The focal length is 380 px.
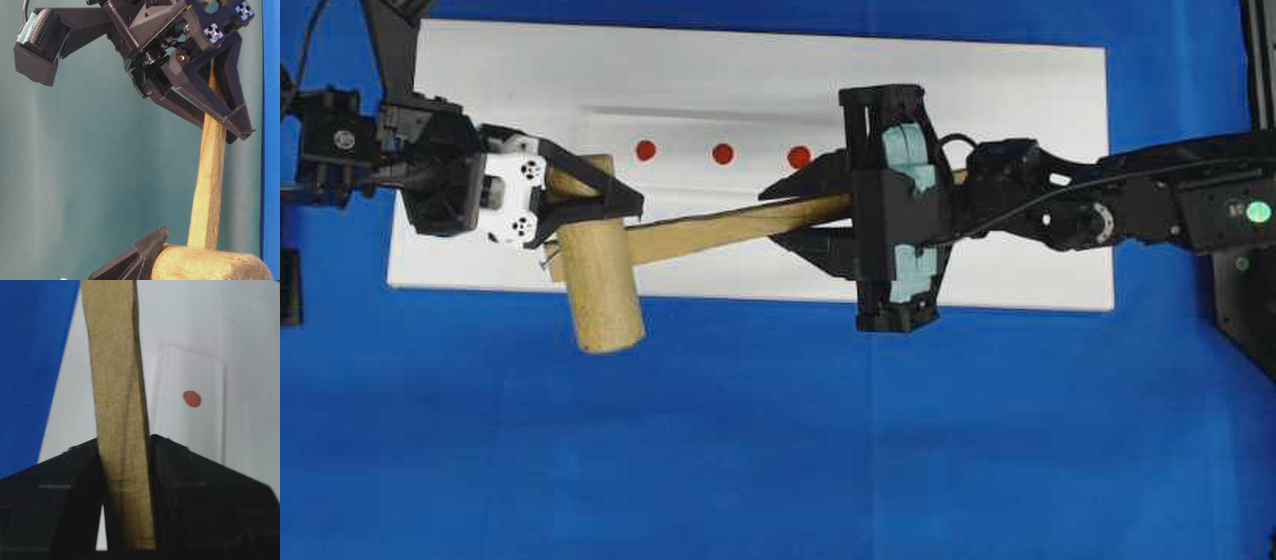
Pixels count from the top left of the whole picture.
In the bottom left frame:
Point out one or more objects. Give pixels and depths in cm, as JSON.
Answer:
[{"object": "handle", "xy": [118, 397], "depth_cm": 12.7}]

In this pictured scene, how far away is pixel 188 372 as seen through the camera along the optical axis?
0.322 metres

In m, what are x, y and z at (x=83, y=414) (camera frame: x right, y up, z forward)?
(-0.045, 0.005, 0.303)

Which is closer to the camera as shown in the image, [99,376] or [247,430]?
[99,376]

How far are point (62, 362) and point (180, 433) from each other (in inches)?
4.49

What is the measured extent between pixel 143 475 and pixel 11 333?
23.4 cm

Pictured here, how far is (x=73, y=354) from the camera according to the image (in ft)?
1.053

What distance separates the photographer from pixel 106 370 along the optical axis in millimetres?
127

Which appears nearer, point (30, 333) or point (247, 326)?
point (30, 333)

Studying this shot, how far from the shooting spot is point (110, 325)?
0.415ft

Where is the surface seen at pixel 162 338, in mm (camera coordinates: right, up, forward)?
(21, 76, 355)

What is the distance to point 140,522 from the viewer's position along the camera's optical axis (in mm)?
125

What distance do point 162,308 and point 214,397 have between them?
109 mm

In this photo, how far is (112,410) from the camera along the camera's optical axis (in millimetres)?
127

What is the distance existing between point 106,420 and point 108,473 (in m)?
0.018

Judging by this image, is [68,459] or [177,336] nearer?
[68,459]

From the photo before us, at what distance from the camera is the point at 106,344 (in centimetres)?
12.7

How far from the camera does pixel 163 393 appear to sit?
1.008 feet
